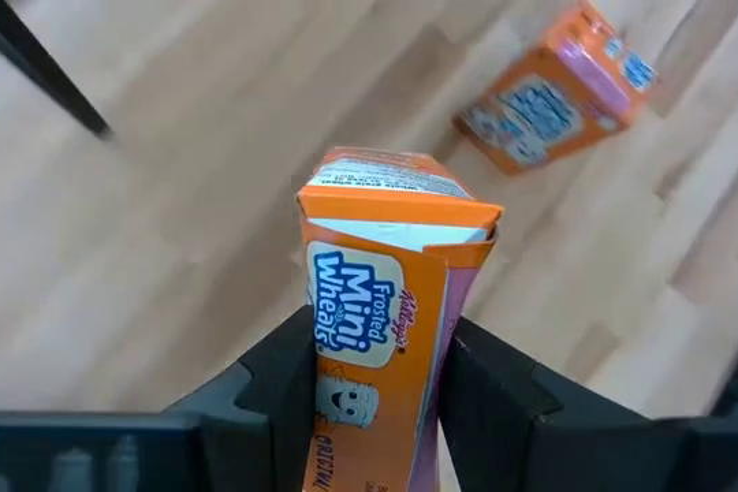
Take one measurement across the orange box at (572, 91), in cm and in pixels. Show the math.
Actual size ~ 12.3 cm
Edges: (496, 164), (622, 45)
Size in pixels = sqrt((622 - 496)**2 + (164 - 45)**2) = 173 px
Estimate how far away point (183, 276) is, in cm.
32.0
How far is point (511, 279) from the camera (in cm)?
36.8
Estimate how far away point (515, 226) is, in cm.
37.4
